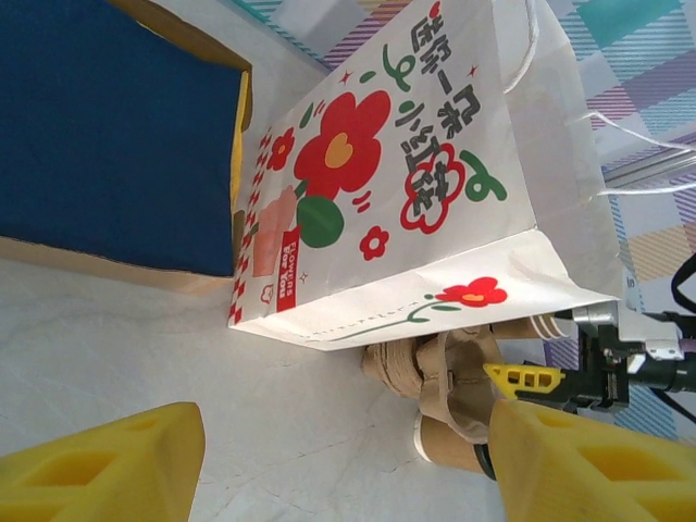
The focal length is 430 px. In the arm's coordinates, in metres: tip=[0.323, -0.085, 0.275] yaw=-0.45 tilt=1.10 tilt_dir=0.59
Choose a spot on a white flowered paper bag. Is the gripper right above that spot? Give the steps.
White flowered paper bag: pixel (421, 203)
Spot straight below the gripper: (51, 444)
Error right in the image ≈ 0.101 m
Error up in the image ≈ 0.119 m
Image right, in the arm's axes = (cos(yaw), sin(yaw)) = (cos(-0.45), sin(-0.45)) = (0.900, -0.435)
Image up, in the arm's axes = (-sin(yaw), cos(yaw)) = (0.435, 0.900)
Move = error right · image right + error up · image up = 0.101 · (0.900, -0.435) + 0.119 · (0.435, 0.900) = (0.143, 0.063) m
Target = tip + move = (0.323, -0.085) + (0.143, 0.063) = (0.466, -0.022) m
Distance to move = √(0.143² + 0.063²) = 0.156 m
Lined up (within 0.02 m)? 0.156 ≥ 0.02, so no
